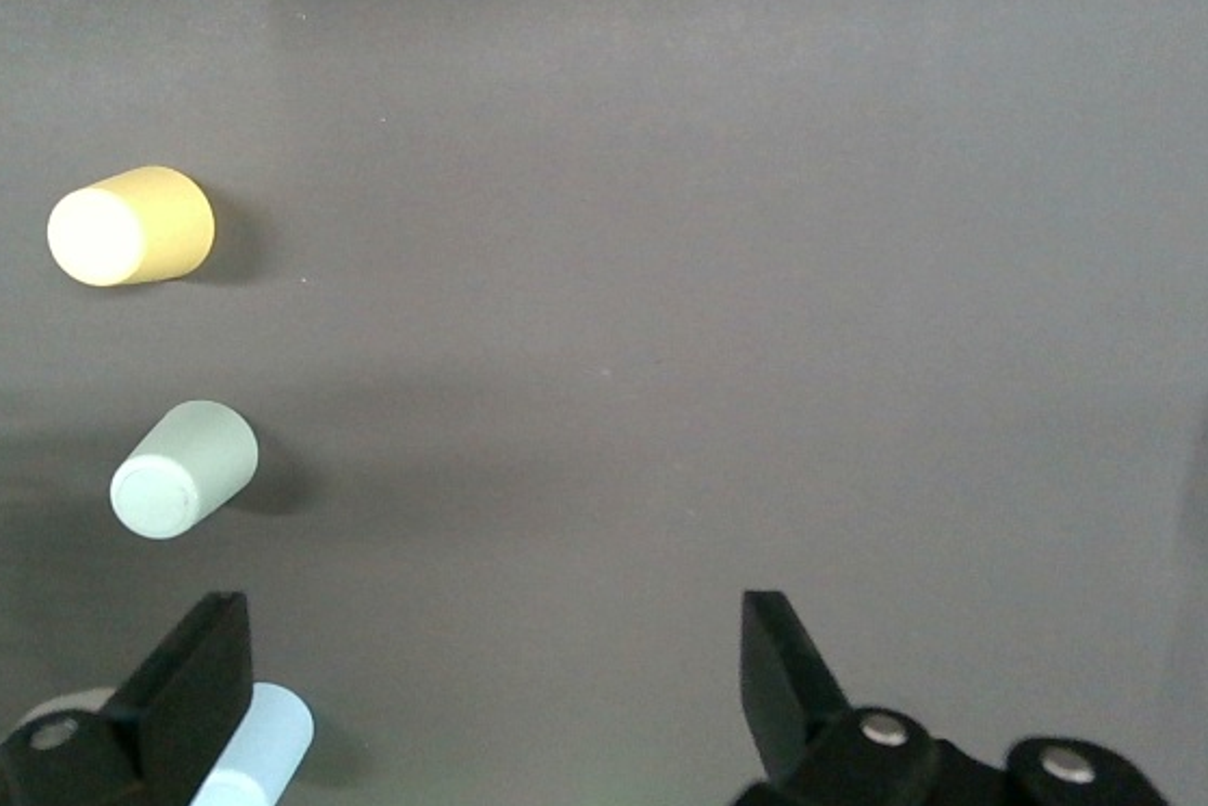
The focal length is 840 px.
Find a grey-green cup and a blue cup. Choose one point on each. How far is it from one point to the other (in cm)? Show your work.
Grey-green cup: at (180, 469), depth ≈ 51.6 cm
Blue cup: at (252, 763), depth ≈ 57.4 cm
Difference in the image plane ≈ 21.5 cm
Depth difference = 57.4 - 51.6 = 5.8 cm
Total distance = sqrt(difference in the image plane^2 + depth difference^2) = sqrt(21.5^2 + 5.8^2) = 22.3 cm
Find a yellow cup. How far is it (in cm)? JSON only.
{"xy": [126, 226], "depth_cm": 48.2}
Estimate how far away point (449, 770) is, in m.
0.66
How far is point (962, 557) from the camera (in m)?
0.62
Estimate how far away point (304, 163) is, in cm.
55.5
